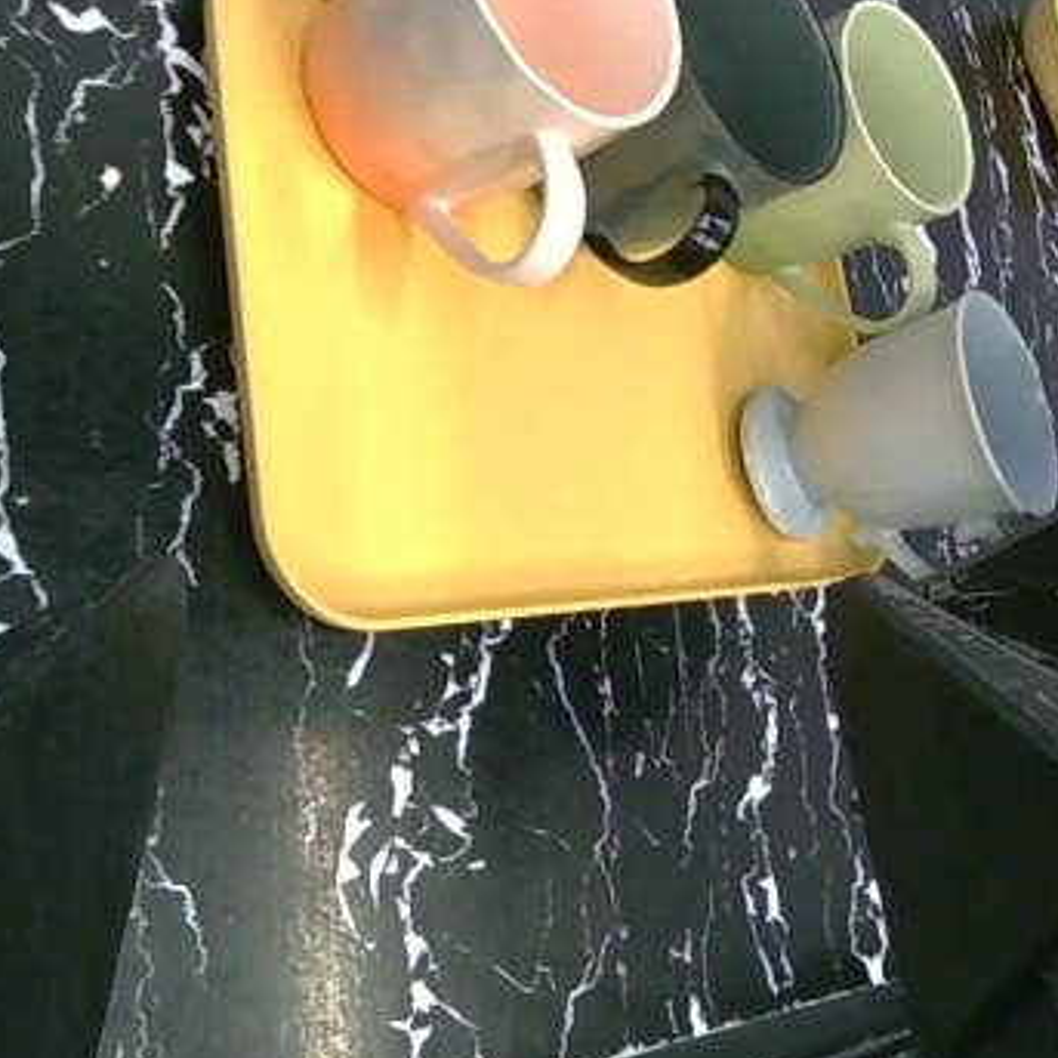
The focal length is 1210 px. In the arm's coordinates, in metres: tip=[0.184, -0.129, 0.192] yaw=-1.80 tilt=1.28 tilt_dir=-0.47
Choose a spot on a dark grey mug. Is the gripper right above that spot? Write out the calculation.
Dark grey mug: pixel (788, 134)
Where the gripper would land: (16, 717)
Gap right in the picture ≈ 0.211 m
Gap up in the picture ≈ 0.214 m
Picture right, in the arm's axes = (cos(yaw), sin(yaw)) = (cos(-1.80), sin(-1.80)) = (-0.227, -0.974)
Picture up, in the arm's axes = (-sin(yaw), cos(yaw)) = (0.974, -0.227)
Move = gap right × picture right + gap up × picture up = 0.211 × (-0.227, -0.974) + 0.214 × (0.974, -0.227) = (0.161, -0.254) m
New position = tip + move = (0.184, -0.129) + (0.161, -0.254) = (0.345, -0.383) m
Distance to move = √(0.161² + (-0.254)²) = 0.301 m
Lined up (within 0.02 m)? 0.301 ≥ 0.02, so no
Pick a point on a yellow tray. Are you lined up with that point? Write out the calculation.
Yellow tray: pixel (473, 448)
Where the gripper would land: (16, 717)
Gap right in the picture ≈ 0.131 m
Gap up in the picture ≈ 0.097 m
Picture right, in the arm's axes = (cos(yaw), sin(yaw)) = (cos(-1.80), sin(-1.80)) = (-0.227, -0.974)
Picture up, in the arm's axes = (-sin(yaw), cos(yaw)) = (0.974, -0.227)
Move = gap right × picture right + gap up × picture up = 0.131 × (-0.227, -0.974) + 0.097 × (0.974, -0.227) = (0.065, -0.150) m
New position = tip + move = (0.184, -0.129) + (0.065, -0.150) = (0.249, -0.279) m
Distance to move = √(0.065² + (-0.150)²) = 0.163 m
Lined up (within 0.02 m)? 0.163 ≥ 0.02, so no
